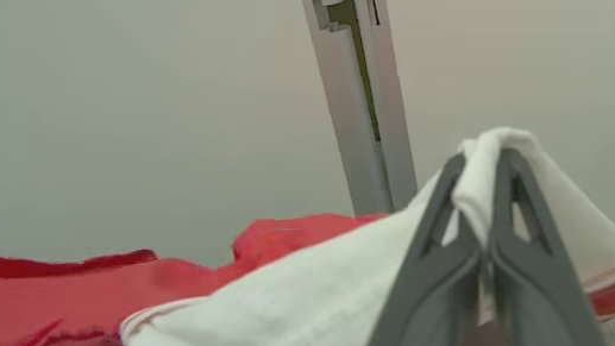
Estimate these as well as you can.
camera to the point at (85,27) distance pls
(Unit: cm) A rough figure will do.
~66 cm.

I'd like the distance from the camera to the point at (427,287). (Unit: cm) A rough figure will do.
~8 cm.

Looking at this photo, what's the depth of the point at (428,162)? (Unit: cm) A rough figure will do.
~60 cm.

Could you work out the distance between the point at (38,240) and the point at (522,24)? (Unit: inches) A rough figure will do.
~25 in.

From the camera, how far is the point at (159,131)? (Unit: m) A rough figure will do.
~0.69 m.

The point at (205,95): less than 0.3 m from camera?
No.

